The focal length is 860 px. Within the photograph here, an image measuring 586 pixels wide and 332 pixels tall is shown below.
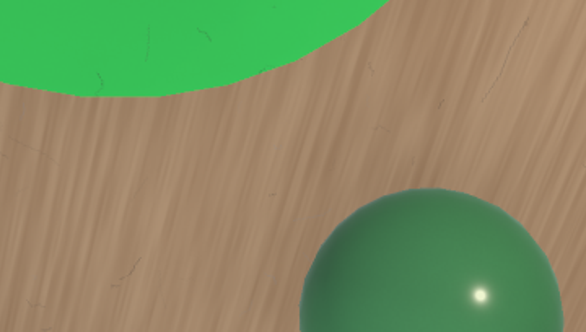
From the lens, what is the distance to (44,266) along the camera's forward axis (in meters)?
0.25

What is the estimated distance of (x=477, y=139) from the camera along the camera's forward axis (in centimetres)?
23.9

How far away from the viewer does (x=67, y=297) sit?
0.25 meters

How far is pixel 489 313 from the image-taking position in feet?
0.61

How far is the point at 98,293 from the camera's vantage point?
0.25m

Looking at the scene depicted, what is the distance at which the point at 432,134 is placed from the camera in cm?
23.8

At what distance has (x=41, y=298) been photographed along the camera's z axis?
9.79 inches

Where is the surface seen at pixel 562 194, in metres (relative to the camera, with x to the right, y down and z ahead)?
(0.078, 0.008, 0.245)

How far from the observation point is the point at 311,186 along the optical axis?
0.24m

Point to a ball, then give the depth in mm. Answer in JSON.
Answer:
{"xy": [430, 319], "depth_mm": 185}
